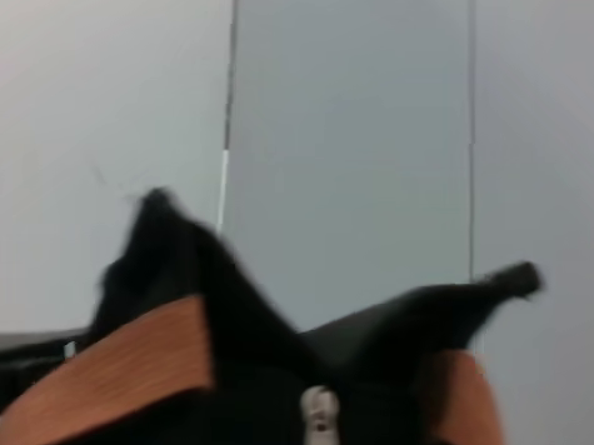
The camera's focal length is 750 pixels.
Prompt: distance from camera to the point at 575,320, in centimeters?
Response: The depth is 57.6 cm.

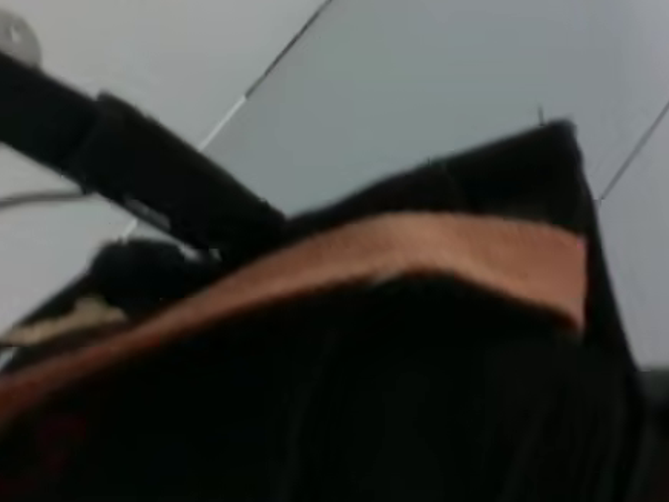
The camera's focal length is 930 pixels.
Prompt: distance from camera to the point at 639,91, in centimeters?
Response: The depth is 73.6 cm.

